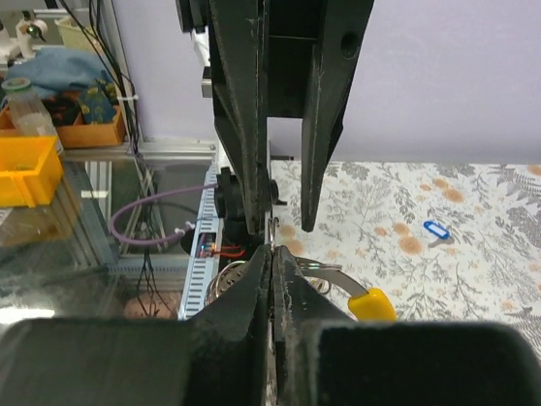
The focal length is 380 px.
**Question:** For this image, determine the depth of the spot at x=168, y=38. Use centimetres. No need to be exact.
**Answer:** 72

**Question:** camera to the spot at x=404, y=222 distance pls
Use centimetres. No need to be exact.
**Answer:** 68

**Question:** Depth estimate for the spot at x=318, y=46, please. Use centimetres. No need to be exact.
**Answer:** 16

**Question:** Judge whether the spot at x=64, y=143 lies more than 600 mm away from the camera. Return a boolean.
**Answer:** True

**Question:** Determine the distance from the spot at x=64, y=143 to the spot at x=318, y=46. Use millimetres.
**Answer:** 793

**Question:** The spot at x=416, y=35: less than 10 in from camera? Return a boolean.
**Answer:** False

